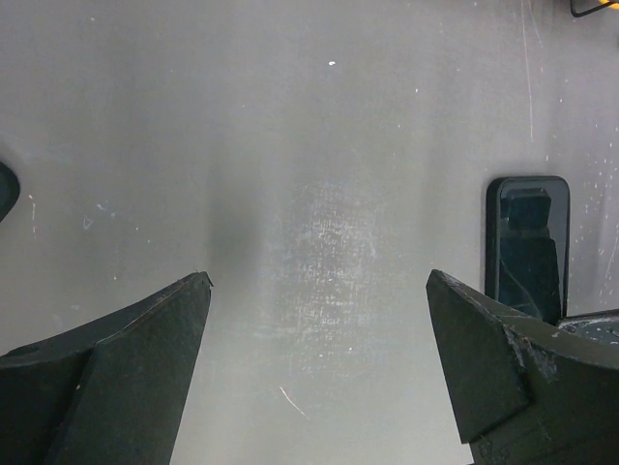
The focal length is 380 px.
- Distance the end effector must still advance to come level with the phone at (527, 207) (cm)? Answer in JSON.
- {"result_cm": 11.8}
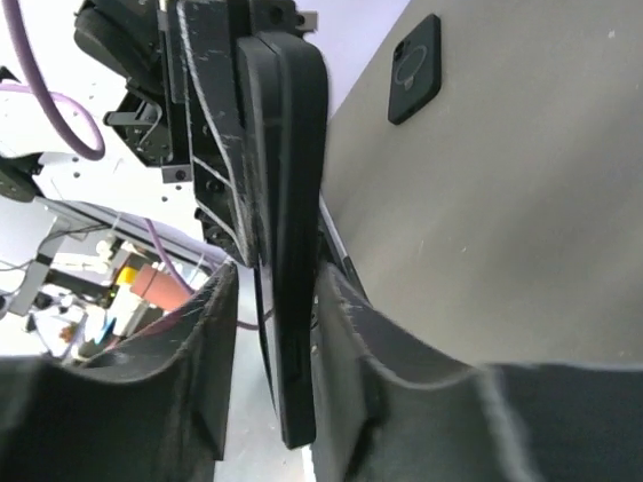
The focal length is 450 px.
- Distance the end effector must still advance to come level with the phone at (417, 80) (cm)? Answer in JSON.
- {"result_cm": 36.5}
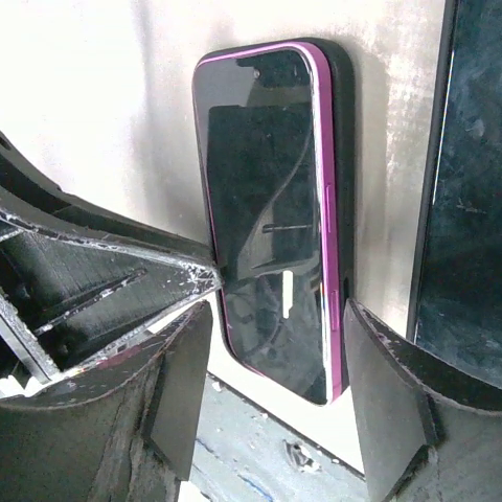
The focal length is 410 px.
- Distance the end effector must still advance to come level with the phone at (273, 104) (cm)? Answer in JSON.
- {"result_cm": 5.5}
